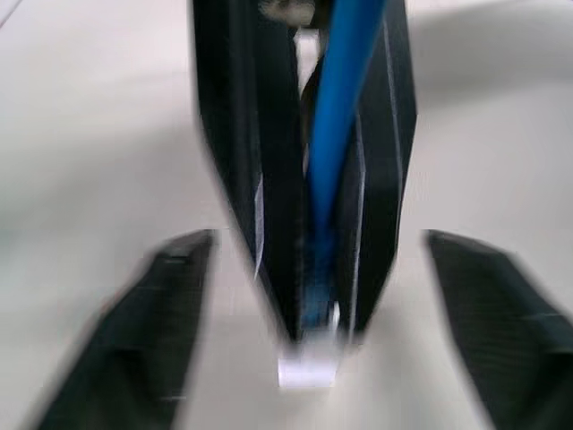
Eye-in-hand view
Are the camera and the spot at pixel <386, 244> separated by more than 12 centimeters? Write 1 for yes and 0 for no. 0
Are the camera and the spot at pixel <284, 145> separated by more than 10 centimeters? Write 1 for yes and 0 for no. 0
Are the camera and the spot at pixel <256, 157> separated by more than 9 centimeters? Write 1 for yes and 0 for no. 0
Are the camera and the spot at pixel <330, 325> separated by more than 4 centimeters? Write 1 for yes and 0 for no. 1
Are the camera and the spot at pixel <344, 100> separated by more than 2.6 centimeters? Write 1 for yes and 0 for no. 1
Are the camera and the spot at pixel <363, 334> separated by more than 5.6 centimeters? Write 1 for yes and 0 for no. 1
